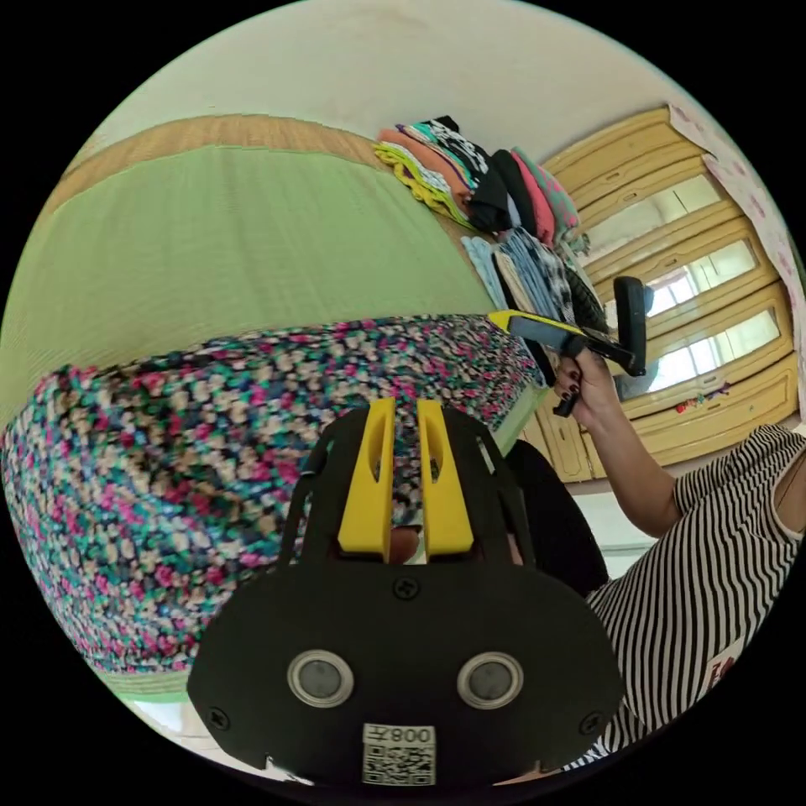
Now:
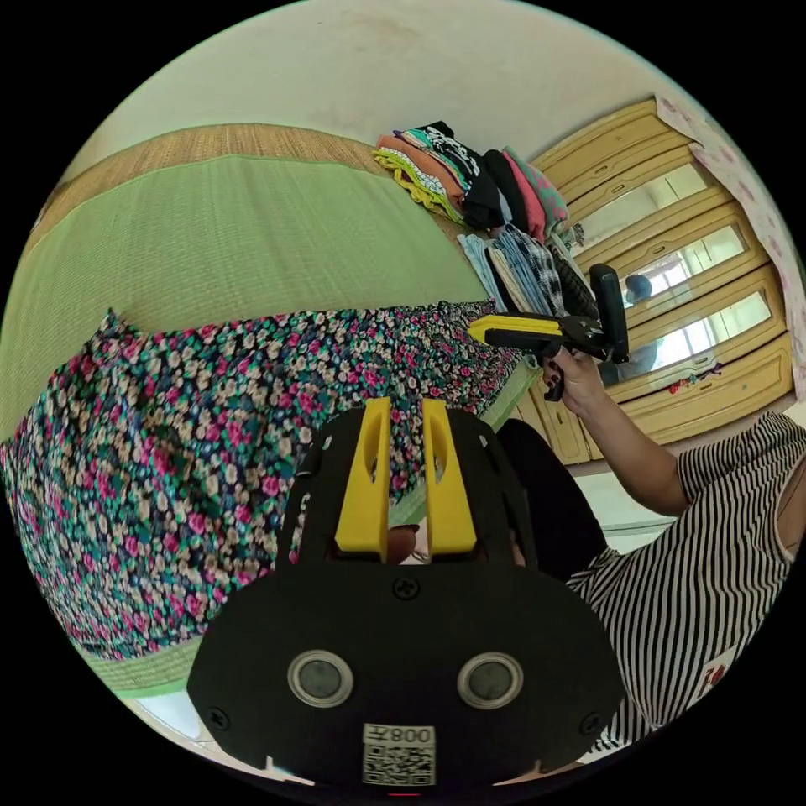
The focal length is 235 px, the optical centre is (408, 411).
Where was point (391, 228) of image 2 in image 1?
[388, 228]
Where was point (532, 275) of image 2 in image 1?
[543, 284]
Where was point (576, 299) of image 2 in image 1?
[586, 312]
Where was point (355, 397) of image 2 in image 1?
hidden
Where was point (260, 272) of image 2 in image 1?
[226, 279]
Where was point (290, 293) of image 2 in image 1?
[259, 304]
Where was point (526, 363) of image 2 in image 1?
[535, 383]
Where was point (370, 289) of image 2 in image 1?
[358, 297]
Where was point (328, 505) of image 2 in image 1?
on the gripper
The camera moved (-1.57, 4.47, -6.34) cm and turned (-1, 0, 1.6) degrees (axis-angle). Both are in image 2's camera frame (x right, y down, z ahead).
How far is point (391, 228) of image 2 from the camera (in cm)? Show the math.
Same point in image 1: (388, 228)
Lens distortion: too large to triangulate
Depth by eye ≈ 50.1 cm
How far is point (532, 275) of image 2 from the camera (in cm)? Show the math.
Same point in image 1: (543, 284)
Lens distortion: too large to triangulate
Depth by eye ≈ 59.0 cm
